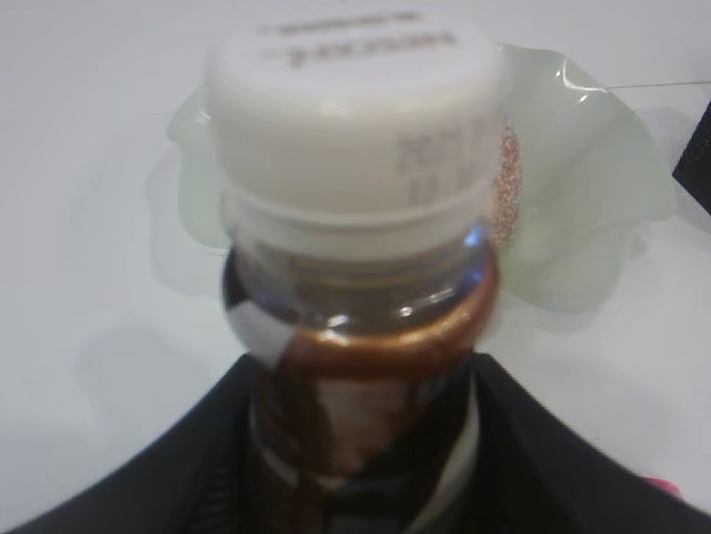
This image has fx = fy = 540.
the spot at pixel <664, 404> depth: 21.6cm
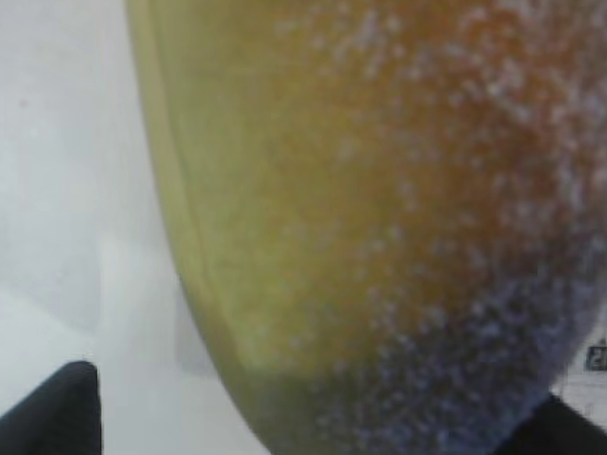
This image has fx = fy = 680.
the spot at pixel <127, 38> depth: 12.3cm
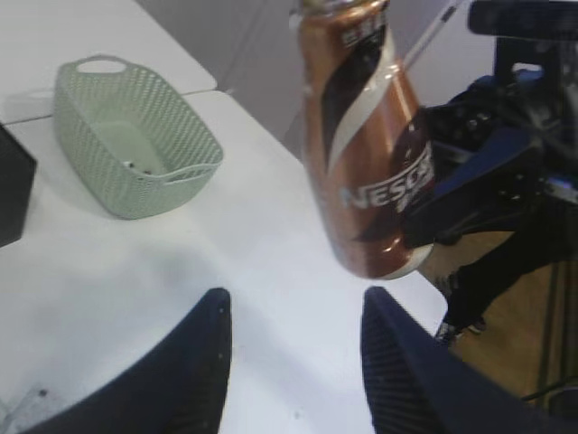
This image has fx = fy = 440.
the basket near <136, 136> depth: 67.2cm
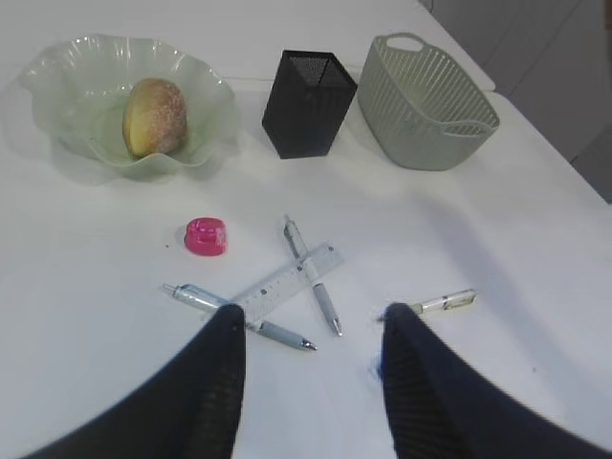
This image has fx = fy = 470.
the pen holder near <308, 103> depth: 54.4cm
